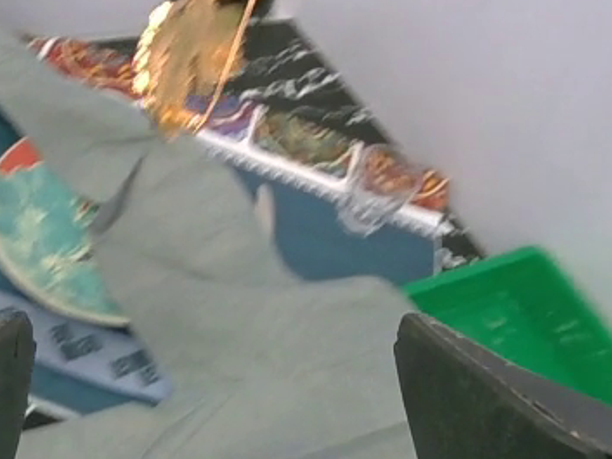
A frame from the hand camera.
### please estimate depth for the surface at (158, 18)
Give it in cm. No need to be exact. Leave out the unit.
13

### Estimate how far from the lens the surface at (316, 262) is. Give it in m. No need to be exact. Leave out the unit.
0.64

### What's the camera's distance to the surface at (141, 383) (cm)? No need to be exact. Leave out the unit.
50

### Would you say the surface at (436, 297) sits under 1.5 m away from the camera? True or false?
True

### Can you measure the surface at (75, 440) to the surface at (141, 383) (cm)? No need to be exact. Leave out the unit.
7

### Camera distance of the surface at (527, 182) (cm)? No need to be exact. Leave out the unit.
69

